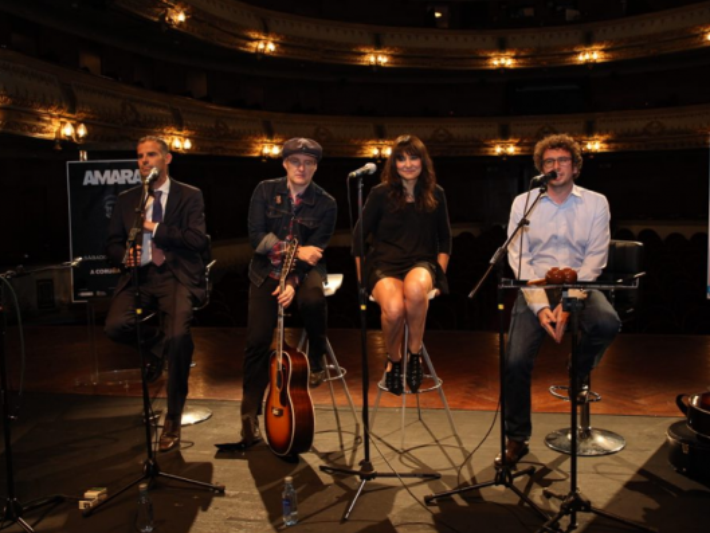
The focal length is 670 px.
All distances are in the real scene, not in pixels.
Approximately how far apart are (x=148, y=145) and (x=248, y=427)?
1.61m

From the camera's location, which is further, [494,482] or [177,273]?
[177,273]

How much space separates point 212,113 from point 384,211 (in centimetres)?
1232

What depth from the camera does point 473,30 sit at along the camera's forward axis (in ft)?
59.1

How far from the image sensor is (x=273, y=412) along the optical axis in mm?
3318

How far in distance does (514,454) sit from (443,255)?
107 centimetres

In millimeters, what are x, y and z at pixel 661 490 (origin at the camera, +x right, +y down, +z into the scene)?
(1351, 991, 2874)

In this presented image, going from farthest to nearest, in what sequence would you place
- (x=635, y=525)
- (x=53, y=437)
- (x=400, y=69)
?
(x=400, y=69) > (x=53, y=437) > (x=635, y=525)

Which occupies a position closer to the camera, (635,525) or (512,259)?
(635,525)

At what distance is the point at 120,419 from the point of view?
167 inches

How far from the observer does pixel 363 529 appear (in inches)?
106

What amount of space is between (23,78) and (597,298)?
935 centimetres

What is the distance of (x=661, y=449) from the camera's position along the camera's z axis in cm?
333

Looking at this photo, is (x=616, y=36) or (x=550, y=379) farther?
(x=616, y=36)

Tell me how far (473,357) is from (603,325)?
2366 mm

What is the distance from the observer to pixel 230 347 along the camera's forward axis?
605cm

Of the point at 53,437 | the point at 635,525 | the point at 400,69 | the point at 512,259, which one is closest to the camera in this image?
the point at 635,525

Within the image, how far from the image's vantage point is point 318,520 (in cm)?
279

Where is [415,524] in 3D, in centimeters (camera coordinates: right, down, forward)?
(25, 104, 271)

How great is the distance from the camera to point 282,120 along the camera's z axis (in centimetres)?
1652

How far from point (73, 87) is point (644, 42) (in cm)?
1314

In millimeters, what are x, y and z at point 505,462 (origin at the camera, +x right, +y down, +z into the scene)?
(649, 844, 2854)

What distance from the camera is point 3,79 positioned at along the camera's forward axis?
9.49m
